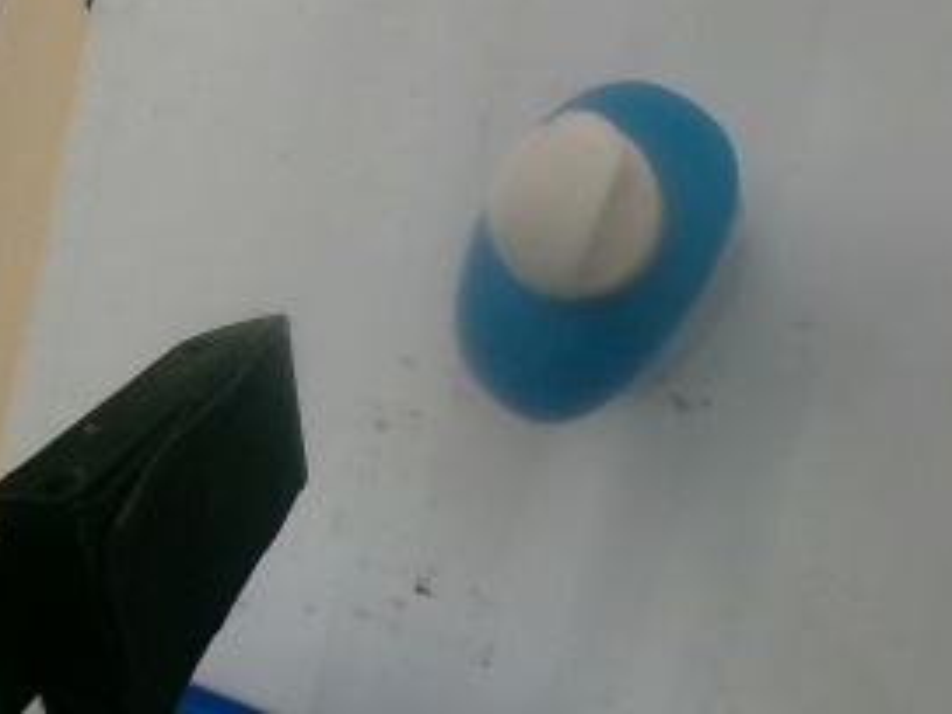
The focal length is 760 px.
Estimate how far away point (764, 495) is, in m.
0.312
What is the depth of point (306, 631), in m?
0.353
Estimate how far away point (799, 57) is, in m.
0.317
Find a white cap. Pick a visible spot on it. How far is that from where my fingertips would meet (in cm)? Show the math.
Where the fingertips would meet: at (629, 345), depth ≈ 11.4 cm
White cap: at (575, 194), depth ≈ 13.2 cm
Ahead = object depth − fingertip depth = 13.2 − 11.4 = 1.8 cm
Right of the fingertips ≈ -0.8 cm
Down from the fingertips ≈ -2.5 cm
Straight-line distance = √(ahead² + right² + down²) = √(1.8² + (-0.8)² + (-2.5)²) = 3.2 cm
